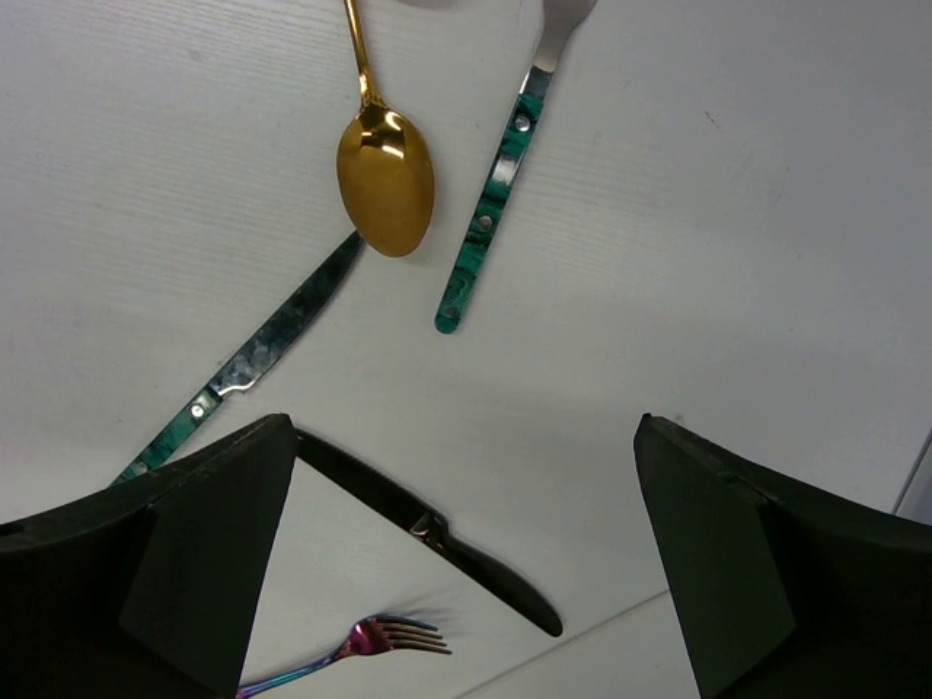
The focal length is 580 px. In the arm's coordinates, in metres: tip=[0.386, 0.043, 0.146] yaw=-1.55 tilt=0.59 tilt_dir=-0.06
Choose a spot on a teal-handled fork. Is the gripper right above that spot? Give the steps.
Teal-handled fork: pixel (488, 219)
Where the gripper would land: (449, 315)
Error right in the image ~ 0.019 m
Error up in the image ~ 0.046 m
Image right, in the arm's axes = (cos(yaw), sin(yaw)) = (cos(-1.55), sin(-1.55)) = (0.021, -1.000)
Image up, in the arm's axes = (-sin(yaw), cos(yaw)) = (1.000, 0.021)
Move = error right * image right + error up * image up = 0.019 * (0.021, -1.000) + 0.046 * (1.000, 0.021) = (0.046, -0.018) m
Goal = tip + move = (0.386, 0.043) + (0.046, -0.018) = (0.432, 0.025) m
Length of the move = sqrt(0.046**2 + (-0.018)**2) = 0.049 m
Lined up (within 0.02 m)? 0.049 >= 0.02, so no
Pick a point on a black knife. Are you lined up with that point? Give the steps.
Black knife: pixel (437, 532)
Where the gripper would land: (449, 315)
Error right in the image ~ -0.009 m
Error up in the image ~ -0.124 m
Image right, in the arm's axes = (cos(yaw), sin(yaw)) = (cos(-1.55), sin(-1.55)) = (0.021, -1.000)
Image up, in the arm's axes = (-sin(yaw), cos(yaw)) = (1.000, 0.021)
Move = error right * image right + error up * image up = -0.009 * (0.021, -1.000) + (-0.124) * (1.000, 0.021) = (-0.124, 0.006) m
Goal = tip + move = (0.386, 0.043) + (-0.124, 0.006) = (0.262, 0.049) m
Length of the move = sqrt((-0.124)**2 + 0.006**2) = 0.124 m
Lined up (within 0.02 m)? 0.124 >= 0.02, so no
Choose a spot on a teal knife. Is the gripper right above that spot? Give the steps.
Teal knife: pixel (248, 364)
Where the gripper would land: (449, 315)
Error right in the image ~ -0.102 m
Error up in the image ~ -0.024 m
Image right, in the arm's axes = (cos(yaw), sin(yaw)) = (cos(-1.55), sin(-1.55)) = (0.021, -1.000)
Image up, in the arm's axes = (-sin(yaw), cos(yaw)) = (1.000, 0.021)
Move = error right * image right + error up * image up = -0.102 * (0.021, -1.000) + (-0.024) * (1.000, 0.021) = (-0.026, 0.101) m
Goal = tip + move = (0.386, 0.043) + (-0.026, 0.101) = (0.360, 0.144) m
Length of the move = sqrt((-0.026)**2 + 0.101**2) = 0.104 m
Lined up (within 0.02 m)? 0.104 >= 0.02, so no
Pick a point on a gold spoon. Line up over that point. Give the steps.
Gold spoon: pixel (386, 182)
Where the gripper would land: (449, 315)
Error right in the image ~ -0.027 m
Error up in the image ~ 0.063 m
Image right, in the arm's axes = (cos(yaw), sin(yaw)) = (cos(-1.55), sin(-1.55)) = (0.021, -1.000)
Image up, in the arm's axes = (-sin(yaw), cos(yaw)) = (1.000, 0.021)
Move = error right * image right + error up * image up = -0.027 * (0.021, -1.000) + 0.063 * (1.000, 0.021) = (0.062, 0.028) m
Goal = tip + move = (0.386, 0.043) + (0.062, 0.028) = (0.448, 0.071) m
Length of the move = sqrt(0.062**2 + 0.028**2) = 0.068 m
Lined up to begin with (within 0.02 m)? 0.068 >= 0.02, so no
